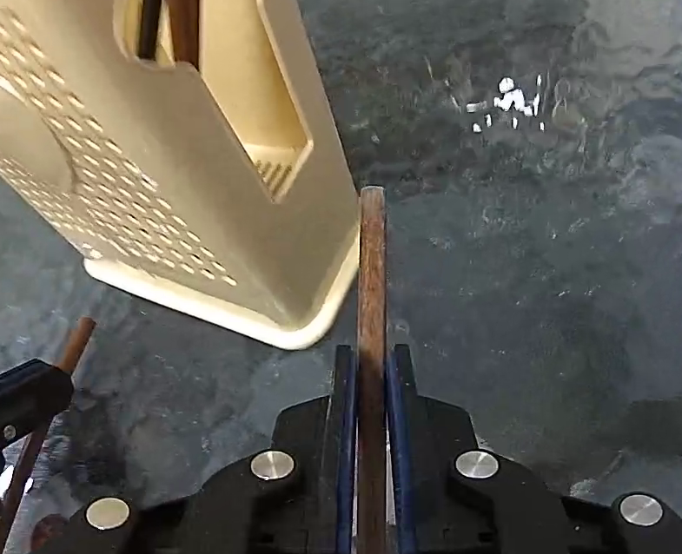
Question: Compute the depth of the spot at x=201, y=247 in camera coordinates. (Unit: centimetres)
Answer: Along the camera's viewing axis, the spot at x=201, y=247 is 14.1 cm out.

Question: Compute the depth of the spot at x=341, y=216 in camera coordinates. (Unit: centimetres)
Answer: Along the camera's viewing axis, the spot at x=341, y=216 is 17.9 cm out.

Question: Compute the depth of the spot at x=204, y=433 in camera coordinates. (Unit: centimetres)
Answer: Along the camera's viewing axis, the spot at x=204, y=433 is 17.4 cm out.

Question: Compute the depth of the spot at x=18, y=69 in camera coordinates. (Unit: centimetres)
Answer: Along the camera's viewing axis, the spot at x=18, y=69 is 9.4 cm out.

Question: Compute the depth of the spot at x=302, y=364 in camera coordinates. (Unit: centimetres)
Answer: Along the camera's viewing axis, the spot at x=302, y=364 is 17.8 cm out.

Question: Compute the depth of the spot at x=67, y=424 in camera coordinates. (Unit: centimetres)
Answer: Along the camera's viewing axis, the spot at x=67, y=424 is 19.3 cm out.

